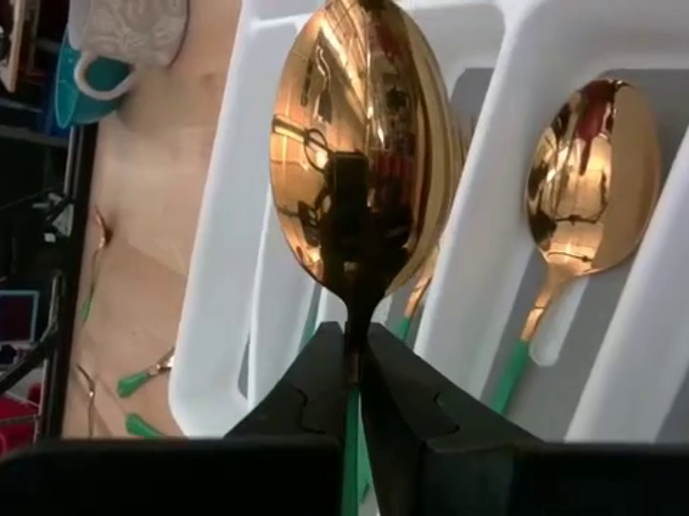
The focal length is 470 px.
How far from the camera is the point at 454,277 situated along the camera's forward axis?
6.87 inches

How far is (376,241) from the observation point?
0.091 meters

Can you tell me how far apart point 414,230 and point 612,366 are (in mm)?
81

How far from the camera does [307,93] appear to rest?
92 mm

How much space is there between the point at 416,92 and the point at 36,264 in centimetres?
76.6

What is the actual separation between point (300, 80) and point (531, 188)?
0.105 m

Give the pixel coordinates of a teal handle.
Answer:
(352, 443)

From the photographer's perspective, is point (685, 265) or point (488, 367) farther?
point (488, 367)

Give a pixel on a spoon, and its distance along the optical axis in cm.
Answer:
(592,158), 14.8 cm

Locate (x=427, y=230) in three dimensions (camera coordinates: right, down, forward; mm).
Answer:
(16, -5, 92)

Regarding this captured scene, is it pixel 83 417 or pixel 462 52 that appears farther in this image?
pixel 83 417

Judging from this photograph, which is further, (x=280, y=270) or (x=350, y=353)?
(x=280, y=270)

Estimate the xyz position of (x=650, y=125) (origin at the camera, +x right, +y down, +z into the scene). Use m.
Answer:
(0.088, -0.038, 0.141)

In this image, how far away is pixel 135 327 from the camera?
0.513 meters

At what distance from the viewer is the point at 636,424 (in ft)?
0.489

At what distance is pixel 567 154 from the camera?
0.153 meters

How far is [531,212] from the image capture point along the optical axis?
0.170 metres

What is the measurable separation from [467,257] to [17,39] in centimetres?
326.3

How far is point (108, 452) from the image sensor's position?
0.108 feet
